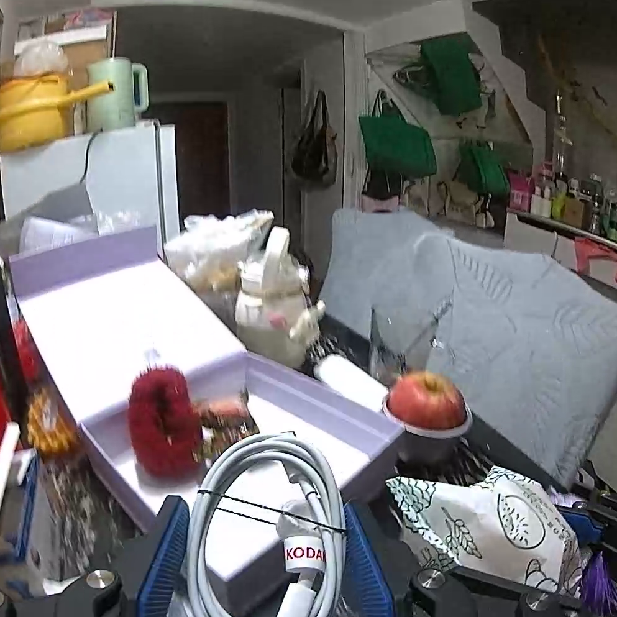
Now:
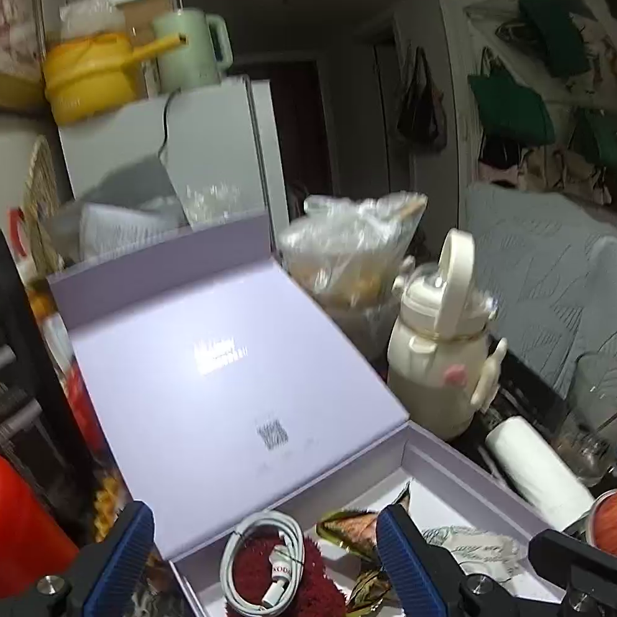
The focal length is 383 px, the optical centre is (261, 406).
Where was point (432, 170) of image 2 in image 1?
[320, 203]
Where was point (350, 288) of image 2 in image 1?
[212, 276]
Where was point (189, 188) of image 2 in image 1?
[101, 213]
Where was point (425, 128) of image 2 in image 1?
[317, 166]
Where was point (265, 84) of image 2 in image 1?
[170, 128]
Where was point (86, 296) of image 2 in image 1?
[29, 274]
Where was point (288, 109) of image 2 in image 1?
[196, 146]
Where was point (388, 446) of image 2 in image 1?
[233, 368]
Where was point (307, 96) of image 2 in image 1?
[215, 135]
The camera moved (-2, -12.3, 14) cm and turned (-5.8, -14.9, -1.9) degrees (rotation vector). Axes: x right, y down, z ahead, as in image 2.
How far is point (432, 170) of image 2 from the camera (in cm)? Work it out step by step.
In image 1: (320, 203)
Lens distortion: too large to triangulate
Depth: about 168.9 cm
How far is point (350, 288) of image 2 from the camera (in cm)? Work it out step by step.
In image 1: (212, 276)
Lens distortion: too large to triangulate
Depth: about 37.9 cm
